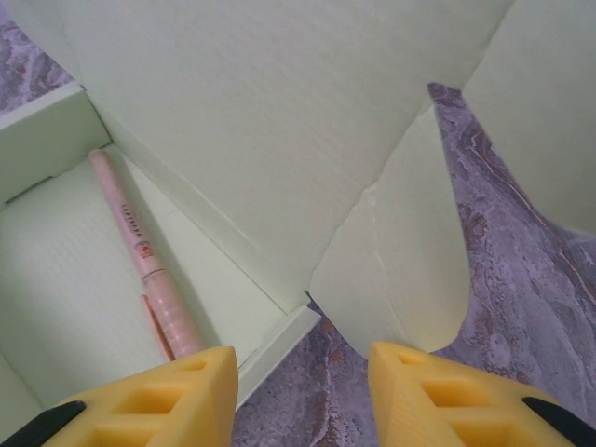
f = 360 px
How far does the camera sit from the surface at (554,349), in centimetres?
The z-distance from the camera to the surface at (554,349) is 19.3 cm.

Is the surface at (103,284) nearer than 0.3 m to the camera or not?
Yes.

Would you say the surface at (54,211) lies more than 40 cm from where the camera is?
No.

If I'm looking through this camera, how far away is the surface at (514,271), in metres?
The surface at (514,271) lies at roughly 0.211 m from the camera.

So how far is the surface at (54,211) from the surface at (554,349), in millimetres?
The actual distance between the surface at (54,211) and the surface at (554,349) is close to 278 mm.

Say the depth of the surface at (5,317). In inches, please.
In this image, the depth of the surface at (5,317) is roughly 6.9 in.

